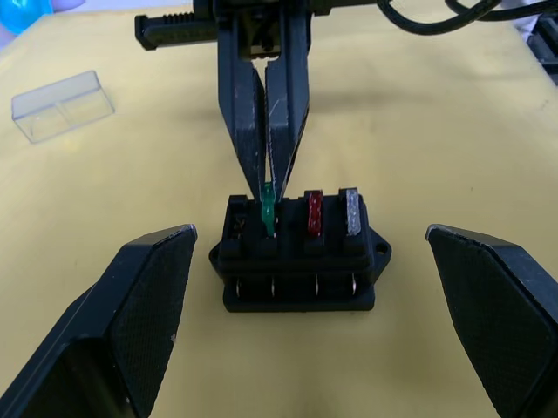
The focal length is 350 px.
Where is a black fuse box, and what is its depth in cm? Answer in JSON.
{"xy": [297, 270], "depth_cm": 13.3}
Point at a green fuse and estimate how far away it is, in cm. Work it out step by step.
Position in the image: (268, 196)
Endpoints: (268, 182), (268, 235)
Span in the image = 235 - 182 = 53 px
Real span ≈ 2.1 cm
Distance = focal length * real span / span in the image = 350 * 2.1 / 53 = 13.9 cm
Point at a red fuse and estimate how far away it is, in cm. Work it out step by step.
Position in the image: (315, 199)
Endpoints: (315, 191), (315, 237)
Span in the image = 237 - 191 = 46 px
Real span ≈ 1.9 cm
Distance = focal length * real span / span in the image = 350 * 1.9 / 46 = 14.5 cm
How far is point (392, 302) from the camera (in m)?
0.142
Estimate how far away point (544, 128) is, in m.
0.195
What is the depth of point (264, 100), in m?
0.140
